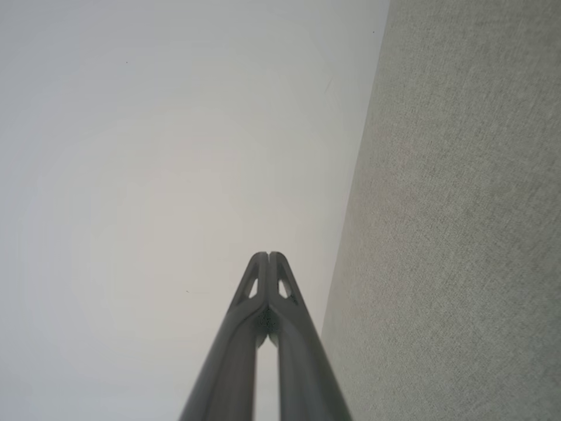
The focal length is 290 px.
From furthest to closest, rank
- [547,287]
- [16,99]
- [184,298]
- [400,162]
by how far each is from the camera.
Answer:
[184,298] → [16,99] → [400,162] → [547,287]

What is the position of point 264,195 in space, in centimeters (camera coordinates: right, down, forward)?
(-3.1, -2.9, 54.5)

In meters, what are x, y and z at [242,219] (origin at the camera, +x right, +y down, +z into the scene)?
(-0.074, 0.018, 0.559)

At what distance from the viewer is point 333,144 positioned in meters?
0.53

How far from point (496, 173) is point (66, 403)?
3.115 ft

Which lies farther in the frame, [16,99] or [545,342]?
[16,99]

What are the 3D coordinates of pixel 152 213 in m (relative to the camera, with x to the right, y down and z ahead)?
(-0.238, 0.005, 0.524)

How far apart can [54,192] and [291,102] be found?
1.477ft

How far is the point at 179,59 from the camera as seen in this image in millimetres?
449

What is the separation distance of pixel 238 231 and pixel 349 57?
1.209 ft

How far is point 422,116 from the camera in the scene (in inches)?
8.52

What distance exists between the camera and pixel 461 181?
176mm

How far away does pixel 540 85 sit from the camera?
126 millimetres

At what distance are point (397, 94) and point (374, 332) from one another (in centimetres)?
23.3

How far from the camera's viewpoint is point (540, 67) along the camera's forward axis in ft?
0.41

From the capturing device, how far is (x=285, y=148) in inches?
20.46

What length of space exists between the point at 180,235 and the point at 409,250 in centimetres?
43.6

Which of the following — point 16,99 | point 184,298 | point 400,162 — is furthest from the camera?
point 184,298

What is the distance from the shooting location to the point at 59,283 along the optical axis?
1.793ft

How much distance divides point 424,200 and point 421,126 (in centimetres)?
5.6

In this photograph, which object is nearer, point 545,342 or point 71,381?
point 545,342

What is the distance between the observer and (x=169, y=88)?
459 millimetres
